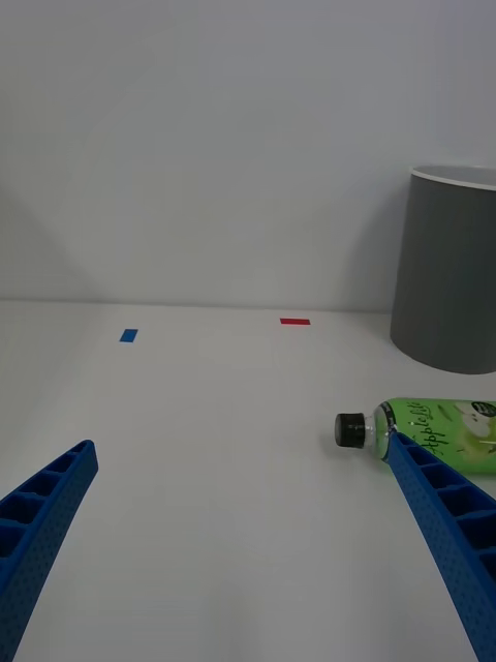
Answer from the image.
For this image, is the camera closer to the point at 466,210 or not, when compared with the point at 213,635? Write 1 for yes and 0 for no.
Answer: 0
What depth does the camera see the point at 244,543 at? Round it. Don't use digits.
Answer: thirty centimetres
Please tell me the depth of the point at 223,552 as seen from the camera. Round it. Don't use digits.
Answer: twenty-nine centimetres
